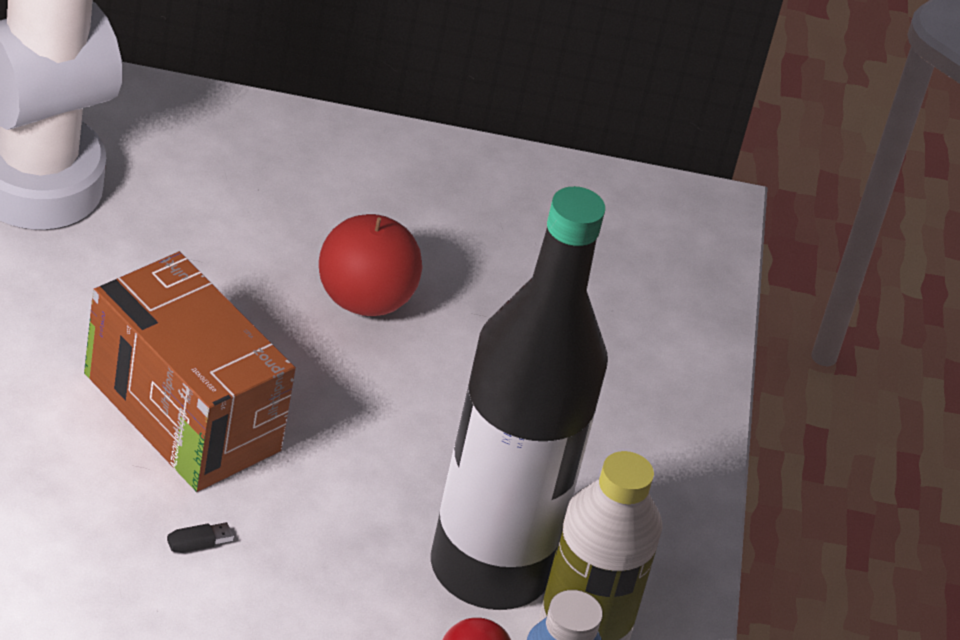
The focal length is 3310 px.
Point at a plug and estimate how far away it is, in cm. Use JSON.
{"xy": [199, 537], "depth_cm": 200.0}
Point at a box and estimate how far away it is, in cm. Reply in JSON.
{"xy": [188, 370], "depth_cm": 200.5}
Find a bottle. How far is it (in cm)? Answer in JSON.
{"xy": [609, 543], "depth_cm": 192.5}
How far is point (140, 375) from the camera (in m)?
2.04
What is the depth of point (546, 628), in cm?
188.2
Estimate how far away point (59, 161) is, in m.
2.17
